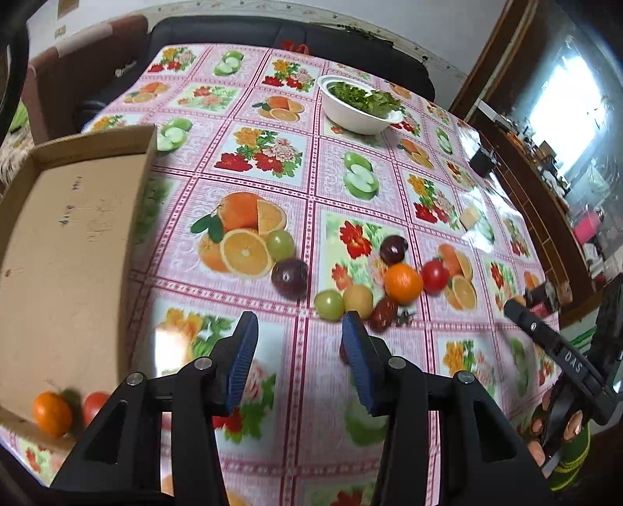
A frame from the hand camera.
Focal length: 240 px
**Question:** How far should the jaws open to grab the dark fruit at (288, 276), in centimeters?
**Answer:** 2.6 cm

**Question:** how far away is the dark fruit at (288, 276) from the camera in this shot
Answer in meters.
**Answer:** 0.171 m

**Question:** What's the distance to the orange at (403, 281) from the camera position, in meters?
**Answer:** 0.185 m

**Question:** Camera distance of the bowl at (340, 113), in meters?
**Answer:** 0.303 m

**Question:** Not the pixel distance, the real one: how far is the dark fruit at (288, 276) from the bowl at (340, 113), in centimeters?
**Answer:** 26.7 cm

